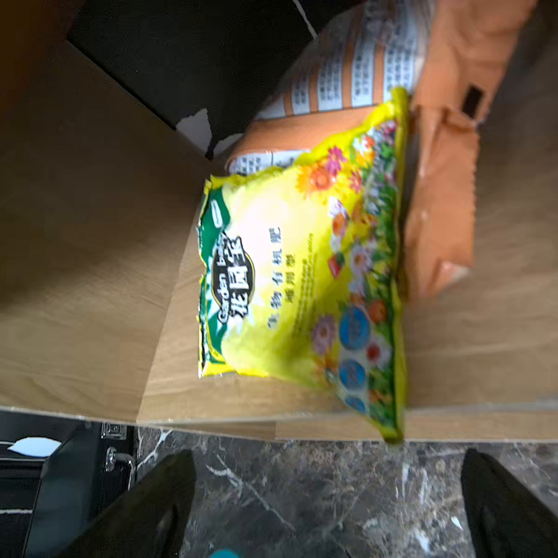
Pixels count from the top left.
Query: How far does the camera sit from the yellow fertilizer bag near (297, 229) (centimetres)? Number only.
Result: 13.9
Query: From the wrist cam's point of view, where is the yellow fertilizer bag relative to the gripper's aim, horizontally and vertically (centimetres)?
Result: left: 1.2, then up: 4.7
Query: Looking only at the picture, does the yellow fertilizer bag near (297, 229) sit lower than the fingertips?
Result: no
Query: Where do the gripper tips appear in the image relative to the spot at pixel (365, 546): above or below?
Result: above
